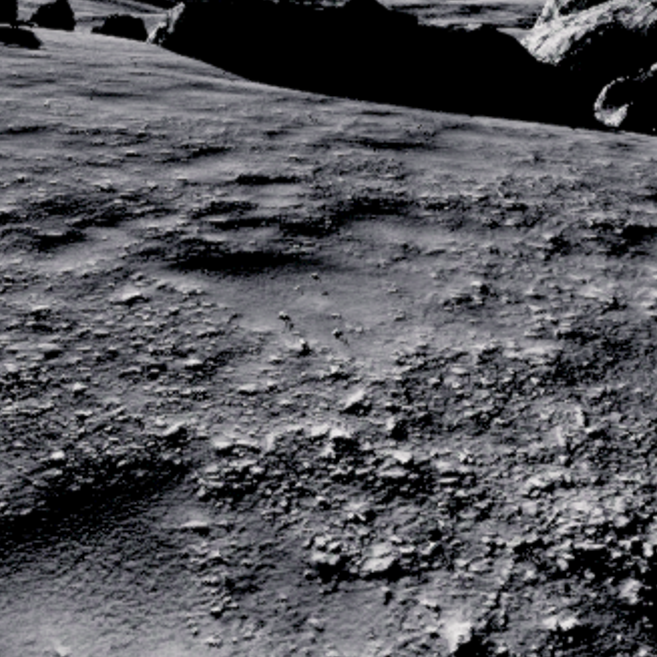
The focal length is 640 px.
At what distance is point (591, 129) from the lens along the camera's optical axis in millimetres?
12143

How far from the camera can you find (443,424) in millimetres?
3246

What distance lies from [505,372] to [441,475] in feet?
3.36

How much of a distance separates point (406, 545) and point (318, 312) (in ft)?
6.02

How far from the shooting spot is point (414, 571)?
243cm

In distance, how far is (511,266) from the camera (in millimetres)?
5080

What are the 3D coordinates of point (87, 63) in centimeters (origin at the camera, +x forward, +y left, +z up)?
(1102, 434, 478)

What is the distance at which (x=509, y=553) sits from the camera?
259cm

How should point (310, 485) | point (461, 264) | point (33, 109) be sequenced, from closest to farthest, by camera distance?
point (310, 485)
point (461, 264)
point (33, 109)

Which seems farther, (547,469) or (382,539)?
(547,469)

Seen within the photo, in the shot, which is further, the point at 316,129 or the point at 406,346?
the point at 316,129

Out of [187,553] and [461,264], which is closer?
[187,553]

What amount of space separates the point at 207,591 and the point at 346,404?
4.29 ft

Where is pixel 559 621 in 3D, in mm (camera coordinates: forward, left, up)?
(2359, -757, -997)

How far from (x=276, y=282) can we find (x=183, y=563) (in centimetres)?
241

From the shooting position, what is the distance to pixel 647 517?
2.90 metres

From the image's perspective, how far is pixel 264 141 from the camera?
7.57 meters

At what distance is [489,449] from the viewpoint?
3136mm

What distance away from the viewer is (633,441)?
11.0 ft

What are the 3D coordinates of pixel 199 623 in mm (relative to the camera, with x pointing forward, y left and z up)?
(2073, 431, -978)

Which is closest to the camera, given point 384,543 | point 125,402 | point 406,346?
point 384,543

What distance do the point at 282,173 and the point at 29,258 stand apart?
2.99m

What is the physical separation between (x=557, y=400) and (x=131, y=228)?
3.23m
